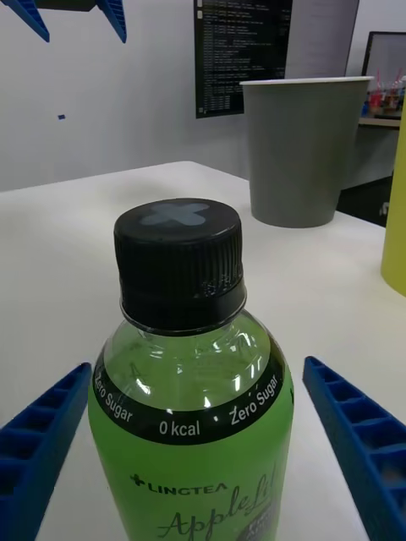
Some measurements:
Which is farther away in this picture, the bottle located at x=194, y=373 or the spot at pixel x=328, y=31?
The spot at pixel x=328, y=31 sits farther back.
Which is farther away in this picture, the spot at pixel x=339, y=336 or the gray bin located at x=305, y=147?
The gray bin located at x=305, y=147 sits farther back.
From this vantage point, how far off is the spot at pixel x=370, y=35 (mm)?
2206 mm, roughly.
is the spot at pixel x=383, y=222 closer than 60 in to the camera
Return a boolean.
False
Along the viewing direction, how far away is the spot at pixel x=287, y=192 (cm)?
I'd say 55.3 cm.
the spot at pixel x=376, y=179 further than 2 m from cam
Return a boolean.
True
